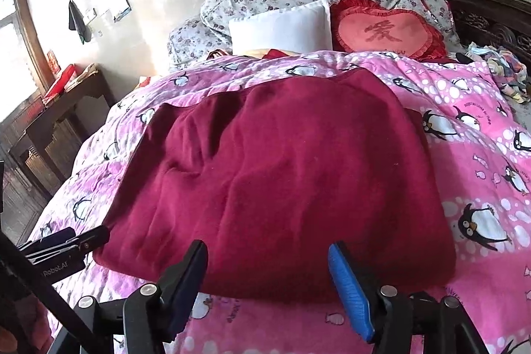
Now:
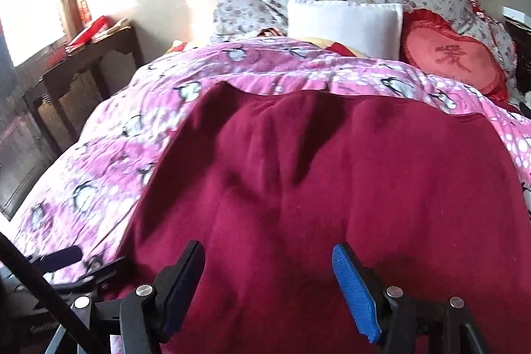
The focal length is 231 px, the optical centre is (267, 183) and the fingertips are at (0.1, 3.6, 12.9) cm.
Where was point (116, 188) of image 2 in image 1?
[105, 196]
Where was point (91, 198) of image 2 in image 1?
[87, 208]
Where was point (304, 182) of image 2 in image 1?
[216, 155]
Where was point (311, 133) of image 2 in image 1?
[217, 123]
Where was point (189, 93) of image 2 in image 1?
[147, 118]
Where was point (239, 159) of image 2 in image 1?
[178, 152]
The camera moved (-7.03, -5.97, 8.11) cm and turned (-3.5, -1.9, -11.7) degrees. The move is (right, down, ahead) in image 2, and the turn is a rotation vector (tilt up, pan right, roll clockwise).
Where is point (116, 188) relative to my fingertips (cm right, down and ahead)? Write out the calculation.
In image 1: (105, 196)
Lens distortion: too large to triangulate
Depth ≈ 25.2 cm
Right of the camera ≈ -19.4 cm
Down from the camera ≈ 0.6 cm
From the fingertips = (right, down, depth) − fingertips = (-19.4, 0.6, 25.2) − (0.1, 3.6, 12.9) = (-19.5, -3.0, 12.3) cm
Between the fingers? no
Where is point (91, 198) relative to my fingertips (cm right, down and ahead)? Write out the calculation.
In image 1: (87, 208)
Lens distortion: too large to triangulate
Depth ≈ 24.4 cm
Right of the camera ≈ -23.6 cm
Down from the camera ≈ 1.9 cm
From the fingertips = (right, down, depth) − fingertips = (-23.6, 1.9, 24.4) − (0.1, 3.6, 12.9) = (-23.7, -1.7, 11.5) cm
Between the fingers? no
